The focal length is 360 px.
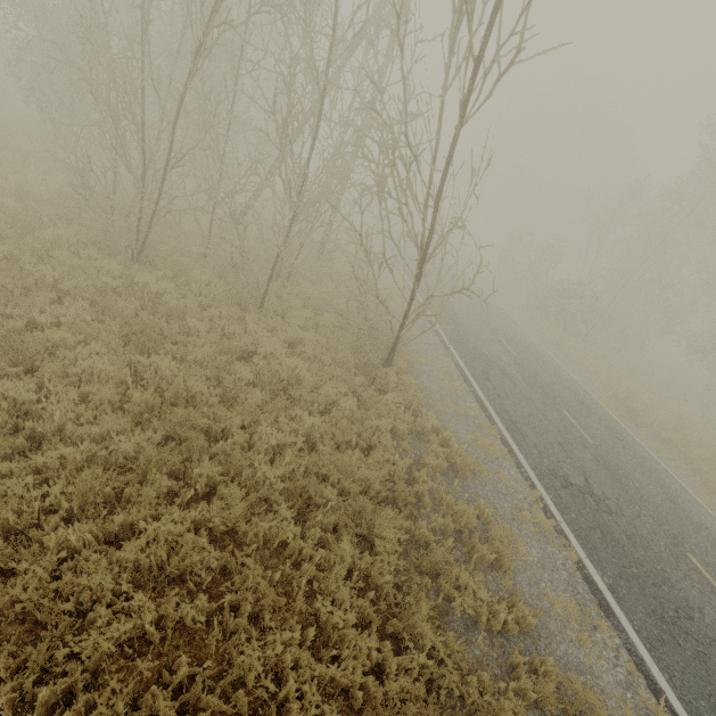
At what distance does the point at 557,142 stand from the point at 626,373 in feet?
104

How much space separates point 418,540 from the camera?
21.2 ft

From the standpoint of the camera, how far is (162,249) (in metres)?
10.4

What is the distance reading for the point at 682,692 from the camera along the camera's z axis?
19.0 feet

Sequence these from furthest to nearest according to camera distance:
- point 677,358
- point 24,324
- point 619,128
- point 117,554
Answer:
point 619,128 → point 677,358 → point 24,324 → point 117,554

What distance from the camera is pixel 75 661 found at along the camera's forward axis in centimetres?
352

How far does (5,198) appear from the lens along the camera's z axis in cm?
914

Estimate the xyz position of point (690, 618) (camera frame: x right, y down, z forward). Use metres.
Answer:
(6.44, 5.05, 7.09)

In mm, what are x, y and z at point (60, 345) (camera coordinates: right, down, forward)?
(-5335, -222, 6535)

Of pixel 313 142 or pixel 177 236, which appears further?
pixel 177 236

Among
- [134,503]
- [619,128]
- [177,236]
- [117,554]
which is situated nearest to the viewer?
[117,554]

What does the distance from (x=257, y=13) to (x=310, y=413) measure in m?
7.74

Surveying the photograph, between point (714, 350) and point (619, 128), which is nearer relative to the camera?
point (714, 350)

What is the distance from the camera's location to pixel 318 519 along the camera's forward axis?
5.74 metres

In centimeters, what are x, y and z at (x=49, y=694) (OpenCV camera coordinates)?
(-282, 308, 334)

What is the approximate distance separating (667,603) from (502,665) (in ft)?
14.8

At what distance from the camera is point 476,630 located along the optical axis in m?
5.49

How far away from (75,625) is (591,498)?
33.7ft

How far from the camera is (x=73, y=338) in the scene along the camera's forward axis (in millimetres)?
6605

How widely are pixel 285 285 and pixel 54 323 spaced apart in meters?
6.75

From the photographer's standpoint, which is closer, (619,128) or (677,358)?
(677,358)

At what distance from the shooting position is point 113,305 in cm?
743
